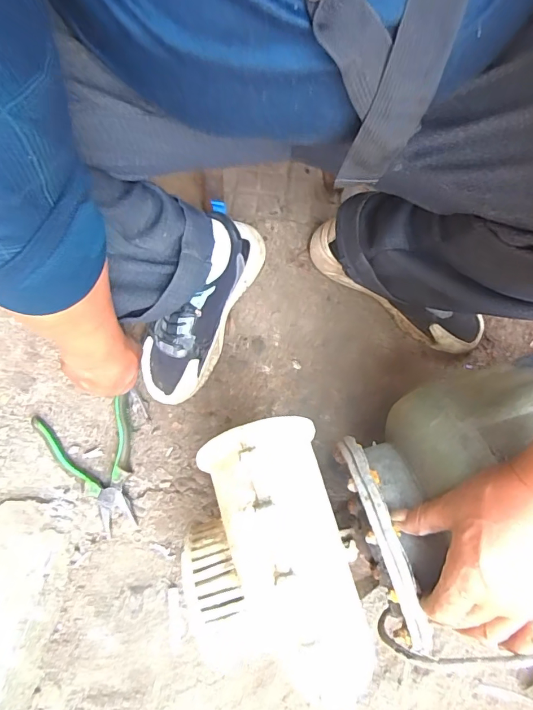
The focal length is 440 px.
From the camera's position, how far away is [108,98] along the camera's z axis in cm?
33.2

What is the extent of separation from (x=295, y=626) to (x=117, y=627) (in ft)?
1.094

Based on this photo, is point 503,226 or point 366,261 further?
point 366,261

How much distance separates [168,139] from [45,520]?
478mm

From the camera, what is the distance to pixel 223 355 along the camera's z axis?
640mm

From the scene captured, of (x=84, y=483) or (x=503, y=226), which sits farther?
(x=84, y=483)

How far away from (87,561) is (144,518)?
0.089m

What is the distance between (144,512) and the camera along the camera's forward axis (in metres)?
0.589

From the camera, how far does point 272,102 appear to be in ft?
0.913

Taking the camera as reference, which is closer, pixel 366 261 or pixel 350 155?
pixel 350 155

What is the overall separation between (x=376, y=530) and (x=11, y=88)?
1.265 feet

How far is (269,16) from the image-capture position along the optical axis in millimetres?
225

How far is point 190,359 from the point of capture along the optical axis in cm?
58.3

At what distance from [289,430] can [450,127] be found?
274 mm

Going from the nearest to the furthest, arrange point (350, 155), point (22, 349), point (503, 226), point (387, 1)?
1. point (387, 1)
2. point (350, 155)
3. point (503, 226)
4. point (22, 349)

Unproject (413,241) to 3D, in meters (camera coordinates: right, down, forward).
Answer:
(0.157, -0.122, 0.475)

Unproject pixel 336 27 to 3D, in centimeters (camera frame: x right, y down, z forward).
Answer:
(3.6, -16.6, 22.4)

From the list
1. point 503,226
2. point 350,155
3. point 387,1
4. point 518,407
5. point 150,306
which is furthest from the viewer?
point 150,306

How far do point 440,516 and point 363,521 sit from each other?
0.114 m

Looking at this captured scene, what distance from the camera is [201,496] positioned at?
0.592 meters

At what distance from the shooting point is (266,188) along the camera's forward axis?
71.6cm

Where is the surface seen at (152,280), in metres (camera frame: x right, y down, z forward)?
(-0.128, -0.084, 0.497)

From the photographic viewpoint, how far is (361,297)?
666mm
